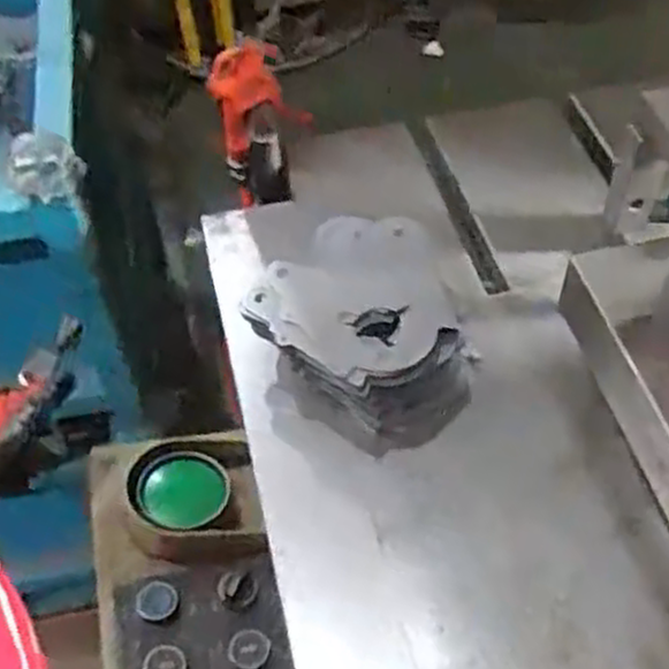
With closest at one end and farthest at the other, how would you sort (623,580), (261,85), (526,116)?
(623,580)
(261,85)
(526,116)

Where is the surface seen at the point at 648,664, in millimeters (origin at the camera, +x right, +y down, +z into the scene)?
(201, 211, 531)

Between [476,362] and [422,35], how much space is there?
1.953m

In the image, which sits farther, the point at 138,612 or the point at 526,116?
the point at 526,116

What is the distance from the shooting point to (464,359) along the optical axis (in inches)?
26.61

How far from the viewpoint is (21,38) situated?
1244mm

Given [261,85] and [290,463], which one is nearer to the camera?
[290,463]

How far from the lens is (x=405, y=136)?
34.17 inches

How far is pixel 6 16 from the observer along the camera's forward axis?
4.079 feet

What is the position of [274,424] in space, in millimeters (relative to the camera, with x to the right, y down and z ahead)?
(-44, 67, 649)

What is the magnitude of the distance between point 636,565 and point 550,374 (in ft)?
0.536

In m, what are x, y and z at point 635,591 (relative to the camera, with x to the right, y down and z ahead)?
(0.204, 0.174, 0.568)

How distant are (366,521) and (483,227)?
12.31 inches

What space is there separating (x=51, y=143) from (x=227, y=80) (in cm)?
17.3

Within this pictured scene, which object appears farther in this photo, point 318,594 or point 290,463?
point 290,463

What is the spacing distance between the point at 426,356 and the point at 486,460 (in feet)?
0.318

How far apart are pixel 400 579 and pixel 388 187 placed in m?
0.382

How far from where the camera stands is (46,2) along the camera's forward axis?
44.99 inches

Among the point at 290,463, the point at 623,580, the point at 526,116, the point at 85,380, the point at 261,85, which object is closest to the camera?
the point at 623,580

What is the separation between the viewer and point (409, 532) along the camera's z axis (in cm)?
60.1

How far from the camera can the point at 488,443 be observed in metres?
0.649

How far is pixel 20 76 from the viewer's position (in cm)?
125.8

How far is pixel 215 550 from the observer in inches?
26.36
